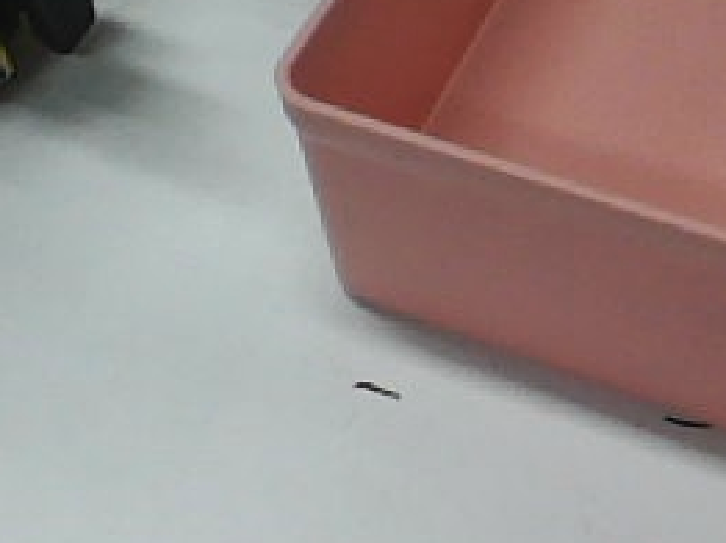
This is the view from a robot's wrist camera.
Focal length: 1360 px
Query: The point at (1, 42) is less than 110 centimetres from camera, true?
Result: yes
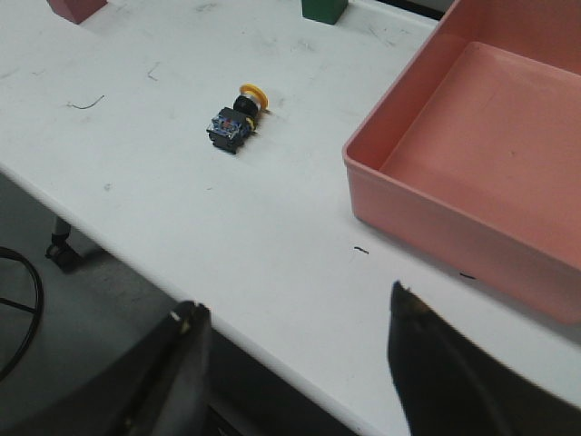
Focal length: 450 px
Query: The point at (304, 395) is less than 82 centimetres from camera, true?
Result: yes
